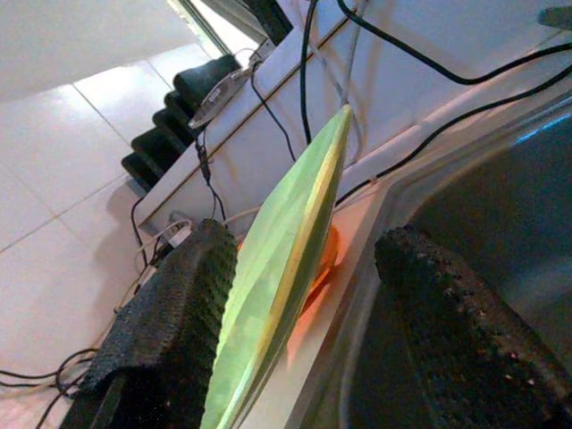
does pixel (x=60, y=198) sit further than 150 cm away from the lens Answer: No
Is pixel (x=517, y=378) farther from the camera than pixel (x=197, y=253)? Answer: No
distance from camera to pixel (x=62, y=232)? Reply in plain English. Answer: That's 76.6 cm.
